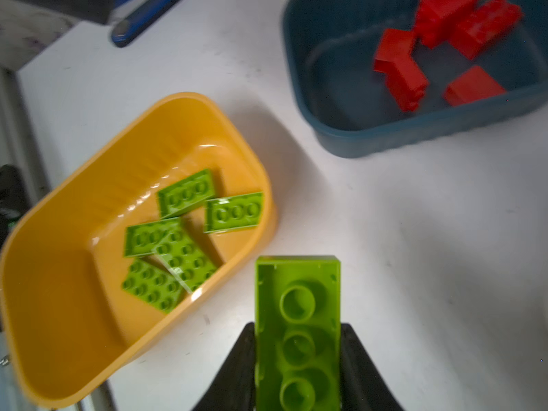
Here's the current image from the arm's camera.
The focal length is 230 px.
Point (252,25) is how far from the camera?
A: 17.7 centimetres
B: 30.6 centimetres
B: 30.6 centimetres
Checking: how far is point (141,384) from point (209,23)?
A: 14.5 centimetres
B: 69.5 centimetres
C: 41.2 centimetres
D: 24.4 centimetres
C: 41.2 centimetres
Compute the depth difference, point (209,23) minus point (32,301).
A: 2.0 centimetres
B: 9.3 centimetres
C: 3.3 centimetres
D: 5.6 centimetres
B: 9.3 centimetres
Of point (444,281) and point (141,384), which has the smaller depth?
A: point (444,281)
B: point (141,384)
A: point (444,281)
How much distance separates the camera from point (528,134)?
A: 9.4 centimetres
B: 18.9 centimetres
B: 18.9 centimetres
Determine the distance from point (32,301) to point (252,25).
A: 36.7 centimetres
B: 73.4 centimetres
A: 36.7 centimetres
